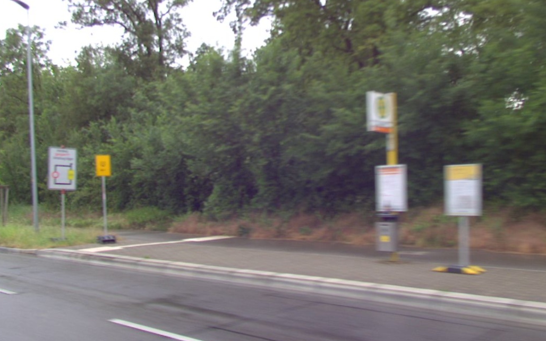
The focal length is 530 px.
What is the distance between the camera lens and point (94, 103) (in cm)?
3403

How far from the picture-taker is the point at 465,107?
561 inches

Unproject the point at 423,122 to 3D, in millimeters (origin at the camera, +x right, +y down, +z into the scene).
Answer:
(4204, -1279, 14841)

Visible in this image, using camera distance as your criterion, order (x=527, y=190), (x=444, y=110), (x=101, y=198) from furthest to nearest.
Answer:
(x=101, y=198) → (x=444, y=110) → (x=527, y=190)

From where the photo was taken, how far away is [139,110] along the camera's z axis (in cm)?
3600

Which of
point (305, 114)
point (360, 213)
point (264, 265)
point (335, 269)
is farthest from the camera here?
point (305, 114)

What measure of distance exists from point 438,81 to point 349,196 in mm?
4541

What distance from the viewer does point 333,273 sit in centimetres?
902

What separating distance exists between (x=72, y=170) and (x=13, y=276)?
5.61m

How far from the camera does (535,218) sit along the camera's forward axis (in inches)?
529

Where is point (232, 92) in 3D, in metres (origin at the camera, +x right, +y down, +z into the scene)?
(-1.51, -2.86, 20.13)

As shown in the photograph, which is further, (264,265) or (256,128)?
(256,128)

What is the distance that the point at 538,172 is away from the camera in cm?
1339

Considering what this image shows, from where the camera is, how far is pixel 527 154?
13.7m

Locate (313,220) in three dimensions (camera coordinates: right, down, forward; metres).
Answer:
(1.34, 1.61, 17.47)

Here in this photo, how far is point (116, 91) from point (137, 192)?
39.9 feet

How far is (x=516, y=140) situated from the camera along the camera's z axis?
1329 cm

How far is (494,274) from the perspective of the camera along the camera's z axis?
8572mm

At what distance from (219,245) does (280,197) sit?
12.2 ft

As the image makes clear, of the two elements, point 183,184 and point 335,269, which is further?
point 183,184

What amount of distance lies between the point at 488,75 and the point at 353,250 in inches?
232

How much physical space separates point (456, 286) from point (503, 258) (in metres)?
4.73

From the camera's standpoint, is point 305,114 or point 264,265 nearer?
point 264,265
